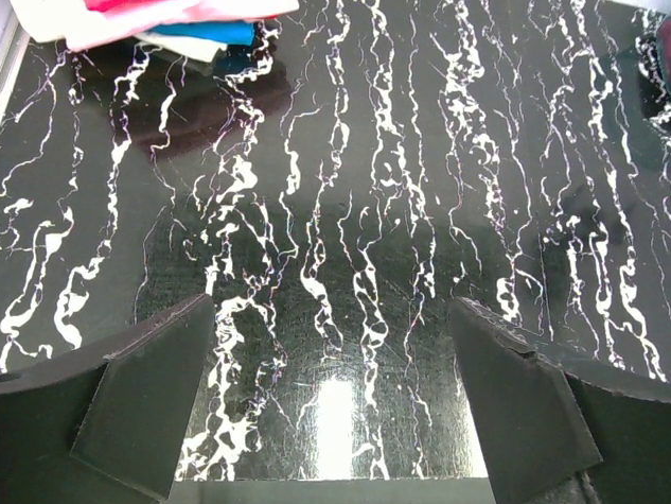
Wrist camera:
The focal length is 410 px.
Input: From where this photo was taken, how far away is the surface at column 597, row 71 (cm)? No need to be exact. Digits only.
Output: 61
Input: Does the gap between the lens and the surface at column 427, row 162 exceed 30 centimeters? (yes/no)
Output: Yes.
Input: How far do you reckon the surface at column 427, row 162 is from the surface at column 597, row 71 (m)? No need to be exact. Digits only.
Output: 0.35
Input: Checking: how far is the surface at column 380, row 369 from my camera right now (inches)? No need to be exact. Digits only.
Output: 16
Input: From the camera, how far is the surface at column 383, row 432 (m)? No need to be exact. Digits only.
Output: 0.38
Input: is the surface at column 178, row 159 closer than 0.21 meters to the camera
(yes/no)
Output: No.
